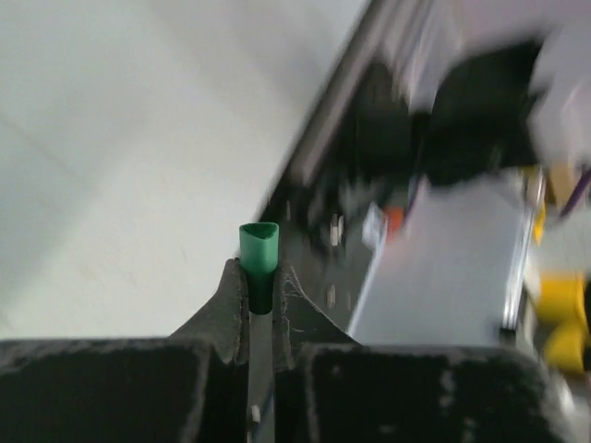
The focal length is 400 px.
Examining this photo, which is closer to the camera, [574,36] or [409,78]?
[574,36]

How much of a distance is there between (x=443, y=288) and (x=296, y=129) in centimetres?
31.4

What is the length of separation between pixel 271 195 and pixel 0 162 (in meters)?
0.168

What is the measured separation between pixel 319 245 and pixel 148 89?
171 millimetres

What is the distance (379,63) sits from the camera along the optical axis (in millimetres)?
388

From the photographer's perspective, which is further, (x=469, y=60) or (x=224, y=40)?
(x=469, y=60)

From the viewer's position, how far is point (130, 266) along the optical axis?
0.212 metres

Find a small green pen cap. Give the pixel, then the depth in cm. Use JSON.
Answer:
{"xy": [259, 242], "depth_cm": 12.3}

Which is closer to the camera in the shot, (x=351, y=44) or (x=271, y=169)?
(x=271, y=169)

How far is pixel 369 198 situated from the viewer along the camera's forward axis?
0.366 metres

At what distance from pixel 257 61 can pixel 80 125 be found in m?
0.137

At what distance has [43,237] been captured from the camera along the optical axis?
180 millimetres

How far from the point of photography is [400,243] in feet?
1.406

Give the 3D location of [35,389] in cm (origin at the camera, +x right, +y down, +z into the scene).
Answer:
(-2.1, 1.4, 3.1)

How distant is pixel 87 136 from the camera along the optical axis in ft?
0.639

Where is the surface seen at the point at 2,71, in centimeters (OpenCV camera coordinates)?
(-13.1, -6.7, 16.8)

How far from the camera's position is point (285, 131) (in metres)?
0.303

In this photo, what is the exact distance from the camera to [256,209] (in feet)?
0.919
